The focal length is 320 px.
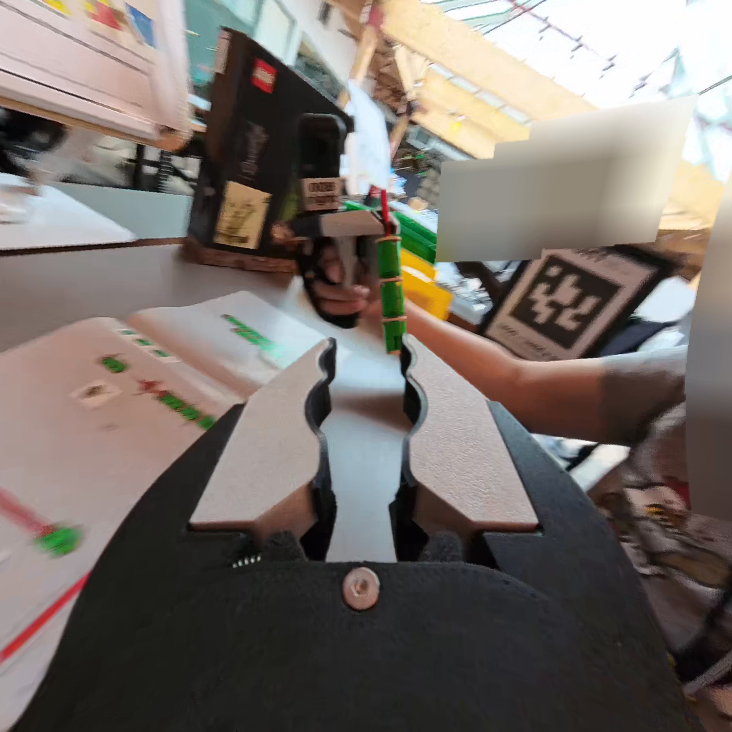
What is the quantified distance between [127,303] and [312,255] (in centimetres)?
19.3

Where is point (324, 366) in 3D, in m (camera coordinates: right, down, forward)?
(-0.015, 0.000, 0.117)

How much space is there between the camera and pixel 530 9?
4650 mm

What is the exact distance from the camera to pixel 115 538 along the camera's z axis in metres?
0.062

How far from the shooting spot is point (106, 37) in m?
0.300

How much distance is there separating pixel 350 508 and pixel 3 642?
0.177m

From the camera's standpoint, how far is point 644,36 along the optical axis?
439.4 cm

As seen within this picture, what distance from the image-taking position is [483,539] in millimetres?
60

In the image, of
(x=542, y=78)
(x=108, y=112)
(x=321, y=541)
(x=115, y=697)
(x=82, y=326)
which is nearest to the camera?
(x=115, y=697)

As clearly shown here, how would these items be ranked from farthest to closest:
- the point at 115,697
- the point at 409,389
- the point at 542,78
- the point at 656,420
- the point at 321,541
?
the point at 542,78 → the point at 656,420 → the point at 321,541 → the point at 409,389 → the point at 115,697

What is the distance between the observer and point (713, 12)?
395.5 cm

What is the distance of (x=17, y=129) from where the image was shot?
1.708 m

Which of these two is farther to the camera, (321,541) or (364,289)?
(364,289)

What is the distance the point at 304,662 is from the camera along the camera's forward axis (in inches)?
1.68

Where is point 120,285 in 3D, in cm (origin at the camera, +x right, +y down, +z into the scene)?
(-25.6, -8.4, 33.6)

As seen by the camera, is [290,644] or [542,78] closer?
[290,644]

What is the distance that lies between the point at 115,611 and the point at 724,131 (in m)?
7.793

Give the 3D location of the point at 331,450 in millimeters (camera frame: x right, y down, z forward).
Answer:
(-31, 77, 287)

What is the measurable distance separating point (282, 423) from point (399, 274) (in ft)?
0.504

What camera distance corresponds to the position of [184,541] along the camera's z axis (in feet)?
0.199

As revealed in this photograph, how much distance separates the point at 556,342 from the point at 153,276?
0.738 meters

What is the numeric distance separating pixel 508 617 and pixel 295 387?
76 mm
